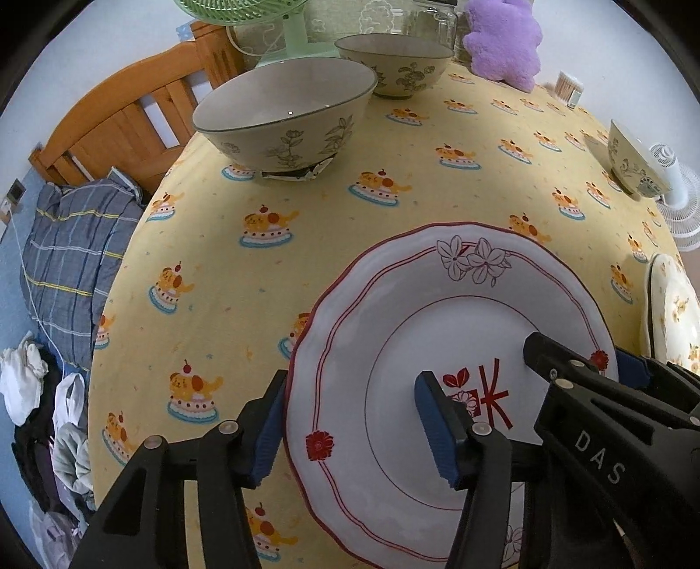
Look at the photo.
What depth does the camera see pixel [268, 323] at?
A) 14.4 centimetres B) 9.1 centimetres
A)
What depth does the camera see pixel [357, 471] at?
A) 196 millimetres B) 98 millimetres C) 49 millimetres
B)
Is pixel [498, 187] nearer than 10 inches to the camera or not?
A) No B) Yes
B)
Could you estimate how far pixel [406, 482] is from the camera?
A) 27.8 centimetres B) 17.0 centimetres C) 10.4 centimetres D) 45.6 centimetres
C)
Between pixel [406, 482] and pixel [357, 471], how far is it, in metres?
0.026 metres
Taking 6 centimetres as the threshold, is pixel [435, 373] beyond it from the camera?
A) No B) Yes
B)
